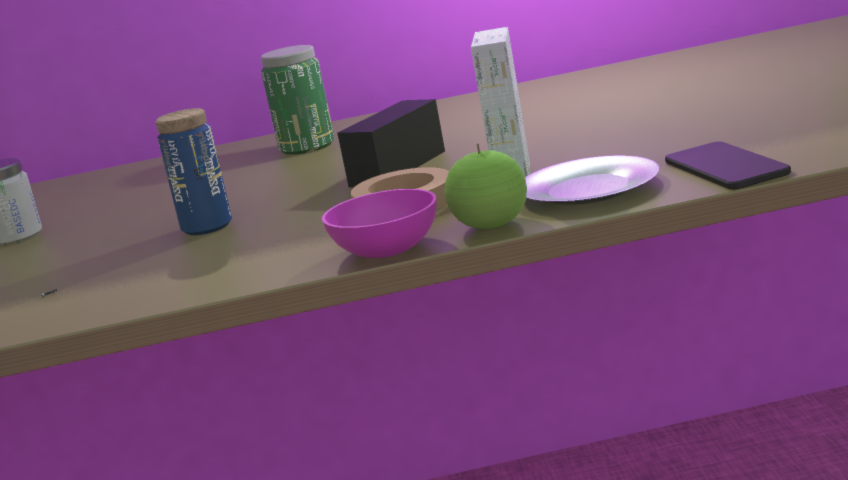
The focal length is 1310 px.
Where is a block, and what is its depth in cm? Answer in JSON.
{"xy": [391, 140], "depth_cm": 157.5}
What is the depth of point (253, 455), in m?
2.143
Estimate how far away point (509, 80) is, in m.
1.420
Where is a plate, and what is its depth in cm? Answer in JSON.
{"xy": [589, 179], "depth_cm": 142.5}
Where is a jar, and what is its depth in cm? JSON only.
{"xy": [193, 171], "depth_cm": 148.2}
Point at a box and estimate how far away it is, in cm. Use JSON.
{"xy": [500, 95], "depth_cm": 142.6}
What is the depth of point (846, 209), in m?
2.146
